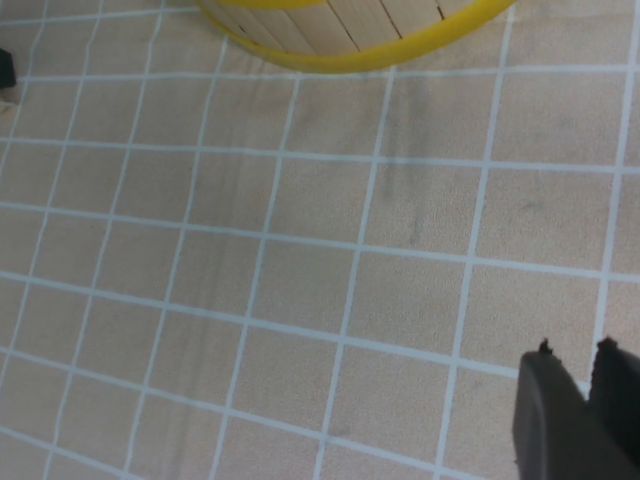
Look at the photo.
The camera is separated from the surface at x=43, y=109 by 37.6 cm.
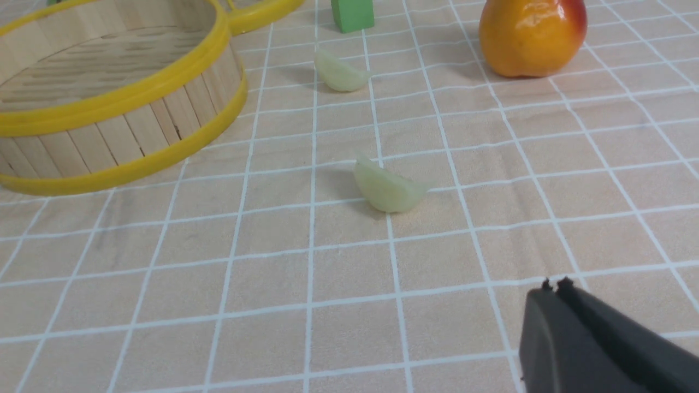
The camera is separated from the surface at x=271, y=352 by 25.0 cm.
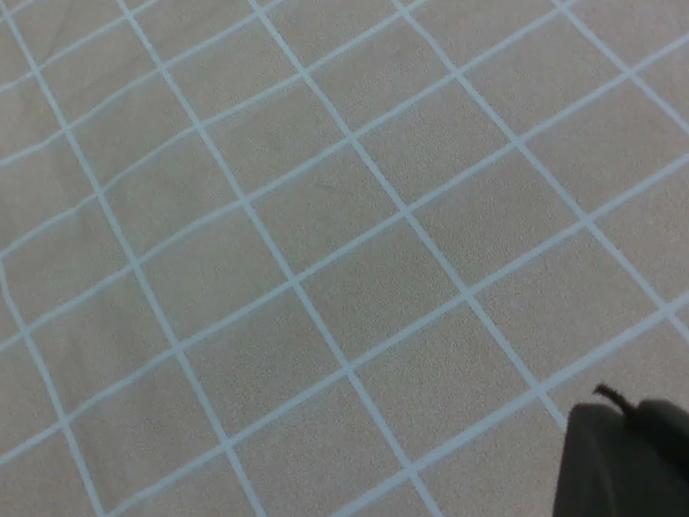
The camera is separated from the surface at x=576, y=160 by 30.6 cm.
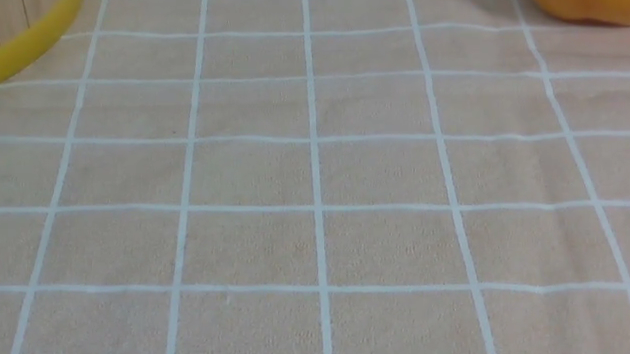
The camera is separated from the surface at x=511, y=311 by 29.2 cm.
